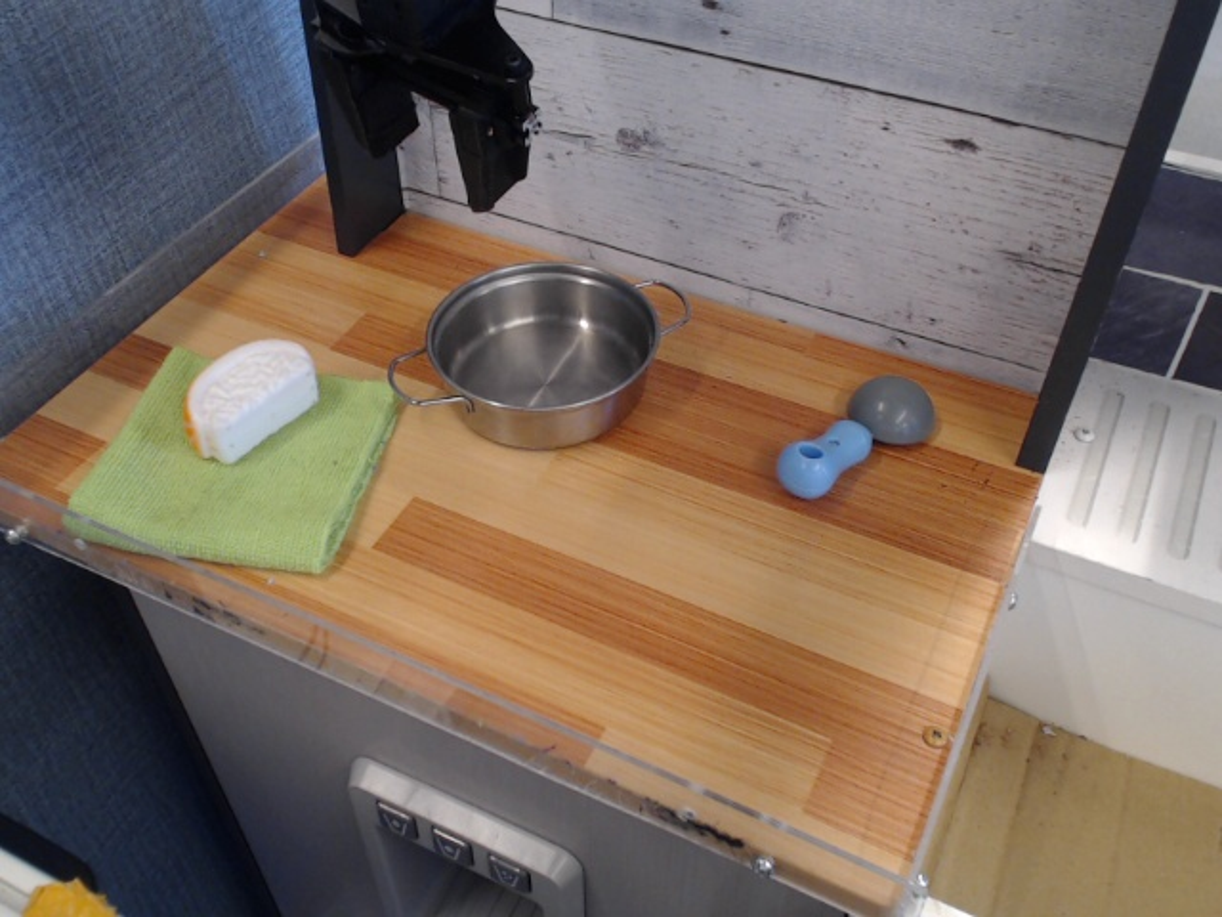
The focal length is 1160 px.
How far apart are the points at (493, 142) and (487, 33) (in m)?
0.04
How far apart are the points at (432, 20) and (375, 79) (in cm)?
5.9
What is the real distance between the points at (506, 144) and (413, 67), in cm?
4.5
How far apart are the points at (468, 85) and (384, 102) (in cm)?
5.4
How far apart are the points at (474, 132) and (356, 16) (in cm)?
6.0
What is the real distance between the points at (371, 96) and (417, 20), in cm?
6.6
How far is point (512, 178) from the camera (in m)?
0.45
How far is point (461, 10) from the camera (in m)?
0.40
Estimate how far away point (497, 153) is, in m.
0.41
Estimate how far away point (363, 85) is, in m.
0.44
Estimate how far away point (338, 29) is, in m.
0.42
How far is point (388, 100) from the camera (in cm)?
45.2
